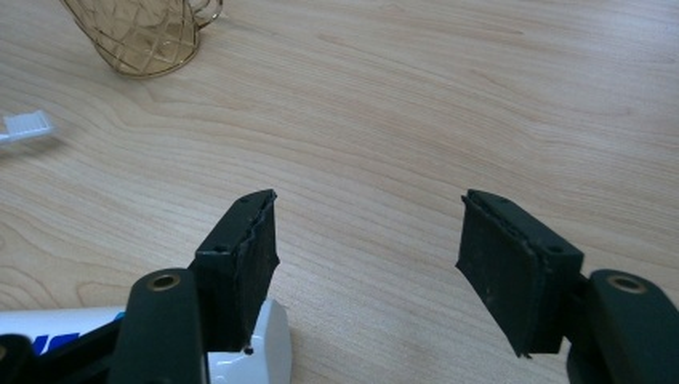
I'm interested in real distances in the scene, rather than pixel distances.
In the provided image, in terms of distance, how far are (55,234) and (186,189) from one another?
0.069m

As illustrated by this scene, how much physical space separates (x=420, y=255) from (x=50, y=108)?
26.0cm

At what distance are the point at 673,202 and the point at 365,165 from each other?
6.13 inches

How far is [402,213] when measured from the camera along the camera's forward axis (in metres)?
0.177

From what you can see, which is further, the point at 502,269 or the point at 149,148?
the point at 149,148

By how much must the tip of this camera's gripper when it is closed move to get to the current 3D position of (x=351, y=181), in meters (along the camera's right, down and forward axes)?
(-0.002, -0.014, 0.077)

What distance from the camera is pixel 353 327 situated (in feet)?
0.487

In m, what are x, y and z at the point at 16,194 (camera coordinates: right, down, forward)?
(-0.182, 0.001, 0.196)

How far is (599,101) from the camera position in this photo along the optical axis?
21.3cm

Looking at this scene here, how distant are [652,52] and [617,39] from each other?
23 mm

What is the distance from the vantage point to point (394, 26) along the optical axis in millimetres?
267

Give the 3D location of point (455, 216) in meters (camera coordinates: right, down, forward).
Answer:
(0.059, 0.012, 0.175)

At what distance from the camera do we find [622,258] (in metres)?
0.159

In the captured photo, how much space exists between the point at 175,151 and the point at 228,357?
0.139m

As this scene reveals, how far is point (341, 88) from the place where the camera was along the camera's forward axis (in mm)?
231

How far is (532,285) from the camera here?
7.1cm

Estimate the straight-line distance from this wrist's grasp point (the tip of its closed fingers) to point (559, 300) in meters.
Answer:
0.057

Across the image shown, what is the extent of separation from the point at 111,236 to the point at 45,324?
0.057 m

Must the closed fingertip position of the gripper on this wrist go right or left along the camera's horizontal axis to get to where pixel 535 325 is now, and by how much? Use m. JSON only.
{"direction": "right", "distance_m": 0.032}

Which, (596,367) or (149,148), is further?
(149,148)

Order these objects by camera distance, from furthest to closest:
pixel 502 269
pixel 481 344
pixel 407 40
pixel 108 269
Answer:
pixel 407 40, pixel 108 269, pixel 481 344, pixel 502 269

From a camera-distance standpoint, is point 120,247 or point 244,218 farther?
point 120,247

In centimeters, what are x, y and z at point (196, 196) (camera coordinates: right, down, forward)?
(-7.7, 0.2, 18.9)

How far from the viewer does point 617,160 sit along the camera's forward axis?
0.189 m

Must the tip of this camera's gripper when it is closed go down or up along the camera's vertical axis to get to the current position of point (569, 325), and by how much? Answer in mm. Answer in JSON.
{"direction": "down", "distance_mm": 19}

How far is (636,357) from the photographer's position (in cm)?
5.0

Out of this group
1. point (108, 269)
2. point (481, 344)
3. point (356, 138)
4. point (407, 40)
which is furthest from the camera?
point (407, 40)
